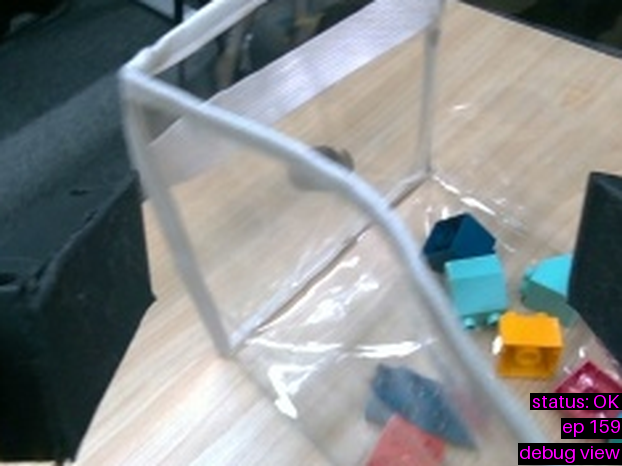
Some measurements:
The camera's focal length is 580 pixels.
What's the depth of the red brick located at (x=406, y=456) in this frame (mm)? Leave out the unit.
289
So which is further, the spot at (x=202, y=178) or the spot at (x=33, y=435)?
spot at (x=202, y=178)
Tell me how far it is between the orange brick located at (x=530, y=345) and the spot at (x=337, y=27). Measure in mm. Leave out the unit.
192
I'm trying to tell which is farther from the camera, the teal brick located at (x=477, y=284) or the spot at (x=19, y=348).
teal brick located at (x=477, y=284)
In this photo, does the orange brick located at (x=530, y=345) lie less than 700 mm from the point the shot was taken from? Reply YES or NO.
YES
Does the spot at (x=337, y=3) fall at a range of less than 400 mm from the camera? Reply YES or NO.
YES
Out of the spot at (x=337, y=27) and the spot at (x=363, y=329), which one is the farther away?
spot at (x=363, y=329)
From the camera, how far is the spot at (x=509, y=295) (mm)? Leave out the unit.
358
